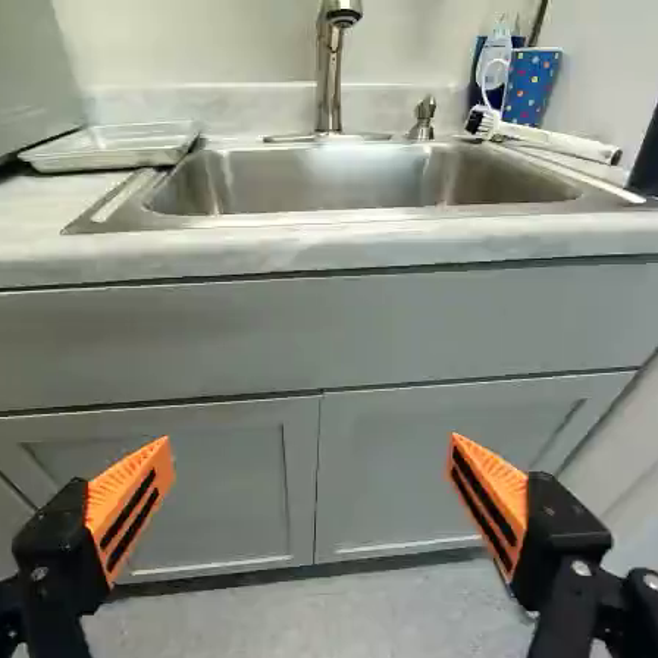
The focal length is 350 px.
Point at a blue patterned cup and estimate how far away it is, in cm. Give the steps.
Location: (532, 85)
Edges: (507, 80), (552, 89)
Apparent size = sqrt((552 - 507)**2 + (89 - 80)**2) = 46 px
True size ~ 8.1 cm
Depth = focal length * true size / apparent size = 350 * 8.1 / 46 = 61.6 cm
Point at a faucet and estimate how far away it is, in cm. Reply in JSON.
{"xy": [331, 72], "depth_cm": 64.1}
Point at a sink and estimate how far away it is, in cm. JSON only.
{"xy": [353, 178], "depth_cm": 70.8}
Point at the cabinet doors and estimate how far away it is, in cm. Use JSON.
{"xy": [221, 492], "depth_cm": 58.5}
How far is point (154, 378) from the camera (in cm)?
40.6
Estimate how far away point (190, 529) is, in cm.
66.6
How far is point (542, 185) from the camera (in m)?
0.491
